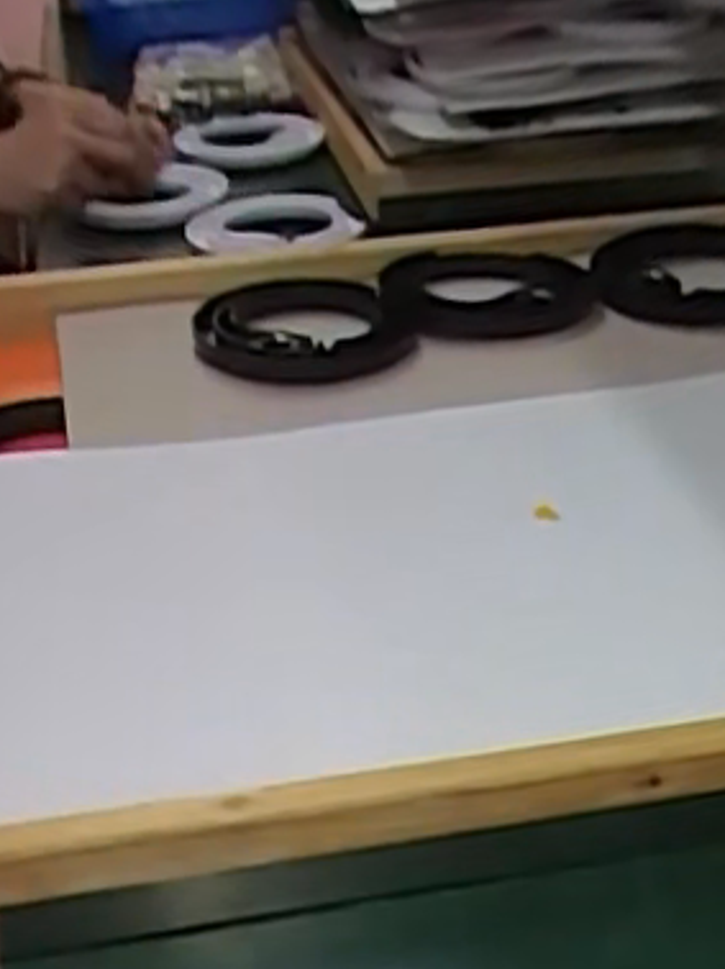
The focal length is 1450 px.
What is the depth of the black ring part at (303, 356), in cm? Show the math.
Endpoints: (191, 331), (414, 332)
True size ≈ 14.4 cm
Apparent size = sqrt((414 - 191)^2 + (332 - 331)^2) = 223 px
Depth = focal length * true size / apparent size = 1450 * 14.4 / 223 = 93.6 cm
